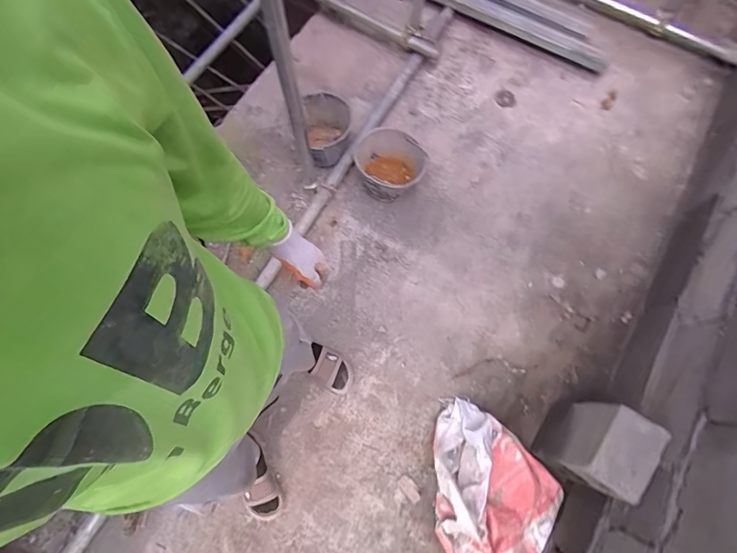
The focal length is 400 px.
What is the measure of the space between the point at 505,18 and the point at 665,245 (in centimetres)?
108.9

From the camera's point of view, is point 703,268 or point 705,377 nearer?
point 705,377

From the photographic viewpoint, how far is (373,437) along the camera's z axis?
1290 millimetres

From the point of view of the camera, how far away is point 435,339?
1.39 m

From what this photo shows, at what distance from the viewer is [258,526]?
1.20 meters

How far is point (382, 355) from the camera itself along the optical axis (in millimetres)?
1365

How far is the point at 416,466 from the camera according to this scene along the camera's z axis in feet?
4.12

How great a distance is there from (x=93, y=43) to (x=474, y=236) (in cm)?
139.5

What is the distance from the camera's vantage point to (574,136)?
1580 mm

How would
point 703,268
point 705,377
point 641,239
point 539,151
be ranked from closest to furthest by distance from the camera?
point 705,377
point 703,268
point 641,239
point 539,151

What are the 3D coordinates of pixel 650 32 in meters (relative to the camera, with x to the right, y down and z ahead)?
(1.174, -1.014, 1.654)

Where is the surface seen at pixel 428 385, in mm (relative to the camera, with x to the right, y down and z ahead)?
(202, 364, 1331)

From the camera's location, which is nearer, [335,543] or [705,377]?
[705,377]

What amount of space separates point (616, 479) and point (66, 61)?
3.765 feet

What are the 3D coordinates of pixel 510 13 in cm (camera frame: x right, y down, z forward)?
(57.3, -106.4, 160.8)

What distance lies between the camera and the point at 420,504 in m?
1.22

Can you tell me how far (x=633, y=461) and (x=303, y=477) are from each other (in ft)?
2.95

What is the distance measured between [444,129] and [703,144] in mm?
956

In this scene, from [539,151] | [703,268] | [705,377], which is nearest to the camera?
[705,377]

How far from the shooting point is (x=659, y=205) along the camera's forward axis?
1.45 meters

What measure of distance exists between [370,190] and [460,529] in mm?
1140

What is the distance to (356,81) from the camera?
175.5cm

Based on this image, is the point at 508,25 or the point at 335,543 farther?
the point at 508,25
